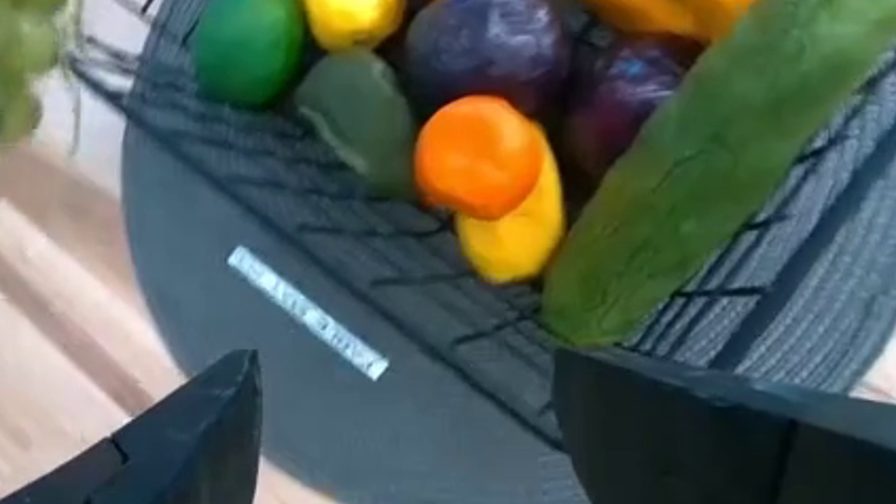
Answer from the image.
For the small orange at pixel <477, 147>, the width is 4.3 centimetres.
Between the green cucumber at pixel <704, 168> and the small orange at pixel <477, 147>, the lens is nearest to the green cucumber.
